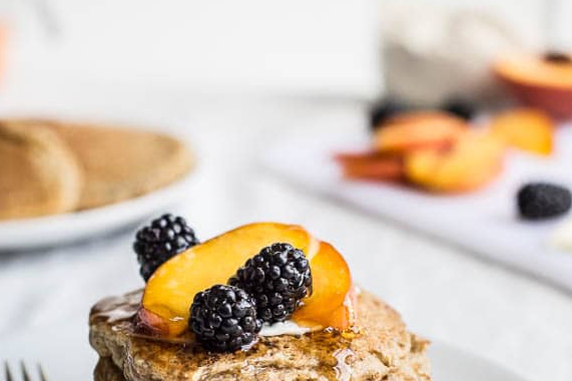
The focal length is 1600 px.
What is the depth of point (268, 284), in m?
0.433
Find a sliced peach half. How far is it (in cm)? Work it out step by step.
Position in the image: (207, 273)
Edges: (137, 317), (302, 227)
Span in pixels = √((302 − 137)² + (317 − 227)²) = 188 px
Real span ≈ 5.3 cm
Distance from the camera = focal length × real span ÷ span in pixels = 1600 × 5.3 ÷ 188 = 45.1 cm
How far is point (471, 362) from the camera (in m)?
0.510
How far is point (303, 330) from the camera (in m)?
0.449
